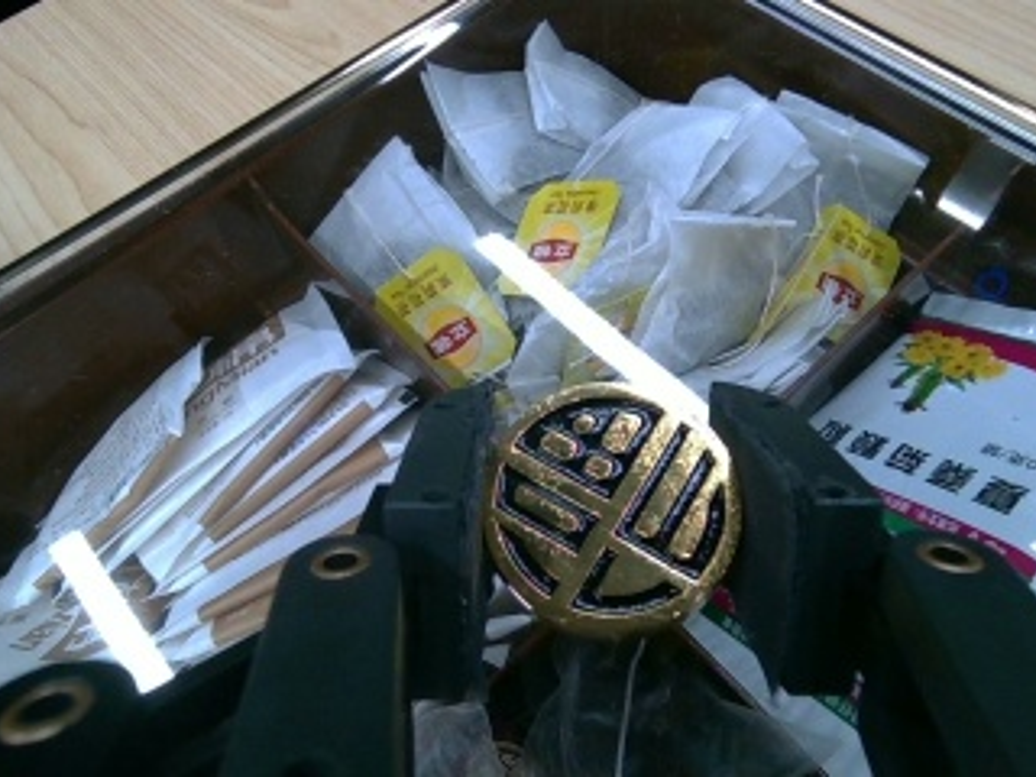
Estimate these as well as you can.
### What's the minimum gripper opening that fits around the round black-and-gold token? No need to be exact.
around 3 cm

